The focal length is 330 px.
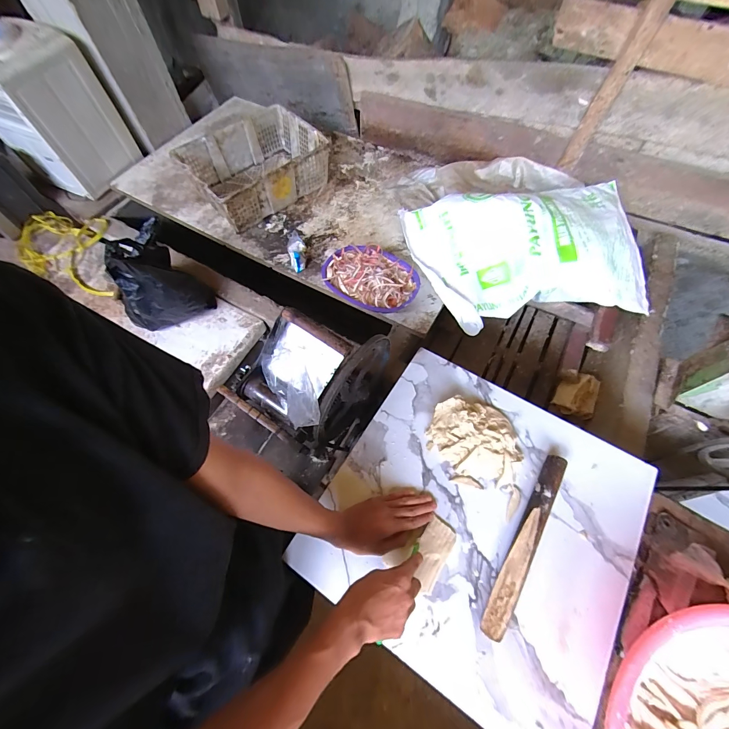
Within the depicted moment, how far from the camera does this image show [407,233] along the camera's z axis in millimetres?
1047

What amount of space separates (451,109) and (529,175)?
0.392 m

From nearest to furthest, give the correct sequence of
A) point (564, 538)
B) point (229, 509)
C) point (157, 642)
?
point (157, 642)
point (229, 509)
point (564, 538)

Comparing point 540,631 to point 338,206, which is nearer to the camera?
point 540,631

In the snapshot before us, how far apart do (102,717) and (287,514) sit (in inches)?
9.12

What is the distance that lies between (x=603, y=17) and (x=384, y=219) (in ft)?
2.668

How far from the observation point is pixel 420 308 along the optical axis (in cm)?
103.4

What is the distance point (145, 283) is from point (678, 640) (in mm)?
1311

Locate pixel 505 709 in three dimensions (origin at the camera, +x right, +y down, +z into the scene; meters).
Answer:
(0.202, 0.494, 0.478)

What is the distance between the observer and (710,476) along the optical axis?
0.962m

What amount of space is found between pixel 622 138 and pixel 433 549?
4.689 feet

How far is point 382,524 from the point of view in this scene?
21.53 inches

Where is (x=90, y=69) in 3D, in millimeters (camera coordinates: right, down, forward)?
(-848, -915, 1035)

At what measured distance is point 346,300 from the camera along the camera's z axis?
1042 mm

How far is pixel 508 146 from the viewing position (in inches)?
50.30

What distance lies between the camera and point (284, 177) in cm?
116.5

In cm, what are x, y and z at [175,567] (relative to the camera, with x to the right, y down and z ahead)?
(-16.5, 17.7, 29.2)

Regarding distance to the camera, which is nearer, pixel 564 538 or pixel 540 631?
pixel 540 631

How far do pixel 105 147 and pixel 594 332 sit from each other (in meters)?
1.642

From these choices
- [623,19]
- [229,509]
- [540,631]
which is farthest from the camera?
[623,19]

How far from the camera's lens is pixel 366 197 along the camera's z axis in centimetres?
127.6

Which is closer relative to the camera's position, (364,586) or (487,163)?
(364,586)

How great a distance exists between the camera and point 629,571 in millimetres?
546
